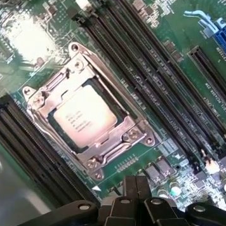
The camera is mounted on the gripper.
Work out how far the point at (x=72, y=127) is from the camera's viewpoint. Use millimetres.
206 millimetres
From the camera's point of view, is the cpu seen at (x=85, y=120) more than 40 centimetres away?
no
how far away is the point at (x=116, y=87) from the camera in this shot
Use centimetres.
19.5 centimetres
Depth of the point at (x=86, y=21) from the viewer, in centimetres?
18.6 centimetres
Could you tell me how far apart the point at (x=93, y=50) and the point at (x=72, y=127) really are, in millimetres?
64 millimetres
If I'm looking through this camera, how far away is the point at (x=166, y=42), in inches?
7.2 inches
